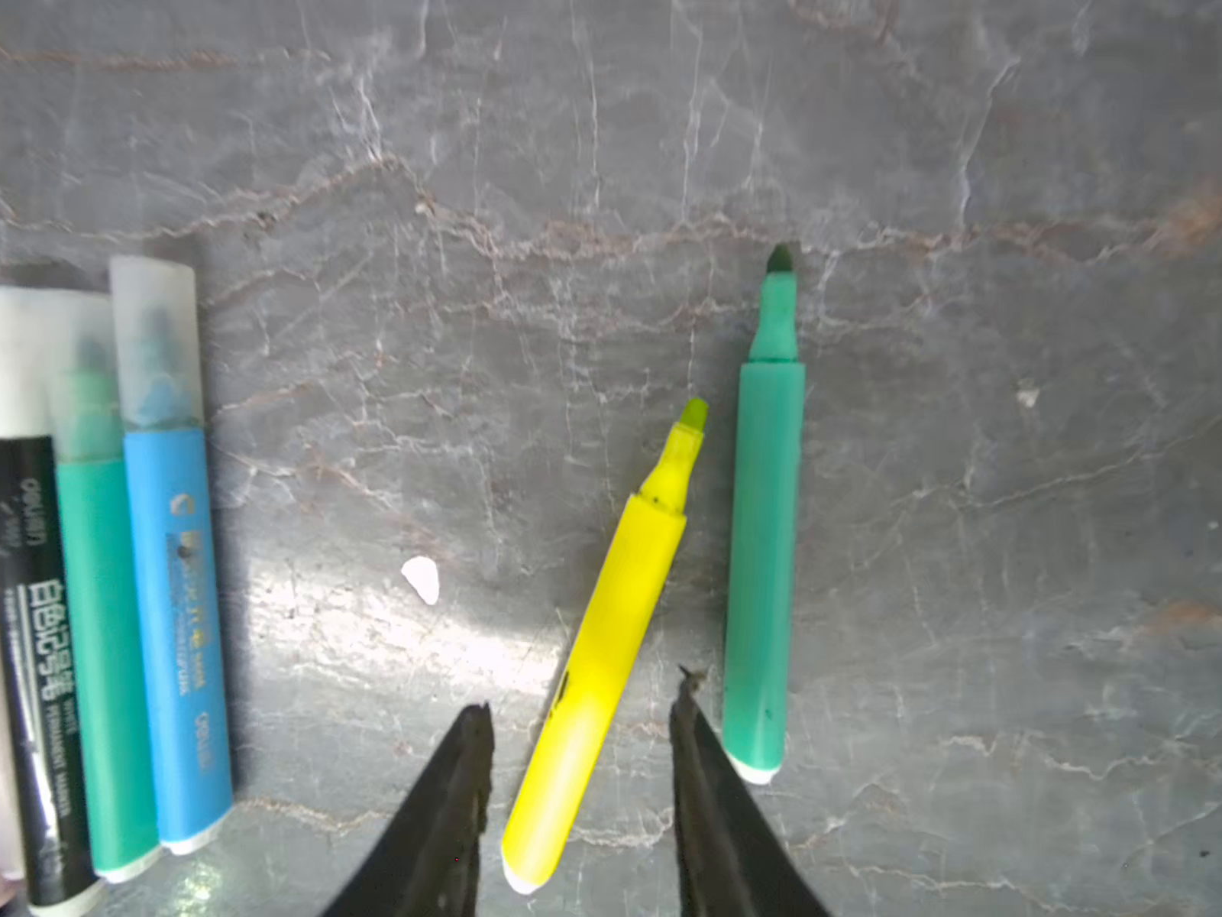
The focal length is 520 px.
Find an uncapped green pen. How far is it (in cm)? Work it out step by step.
Position in the image: (765, 555)
Endpoints: (732, 512), (796, 516)
Size in the image = sqrt((796 - 732)**2 + (516 - 512)**2) = 64 px
True size ~ 1.4 cm
Depth = focal length * true size / size in the image = 520 * 1.4 / 64 = 11.4 cm
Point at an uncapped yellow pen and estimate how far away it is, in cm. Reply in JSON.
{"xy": [605, 643], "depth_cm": 12.3}
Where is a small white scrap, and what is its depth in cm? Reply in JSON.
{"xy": [421, 578], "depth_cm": 13.4}
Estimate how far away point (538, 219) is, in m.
0.126
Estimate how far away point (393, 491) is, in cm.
13.2
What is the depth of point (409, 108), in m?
0.123
